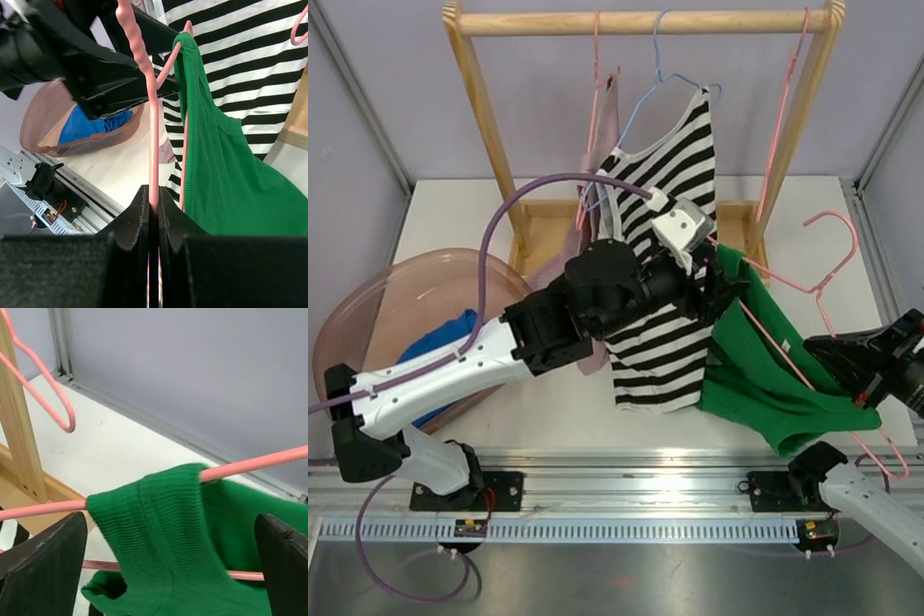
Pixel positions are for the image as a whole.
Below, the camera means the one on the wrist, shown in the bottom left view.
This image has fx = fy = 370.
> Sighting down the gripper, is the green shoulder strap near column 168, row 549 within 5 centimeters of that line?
Yes.
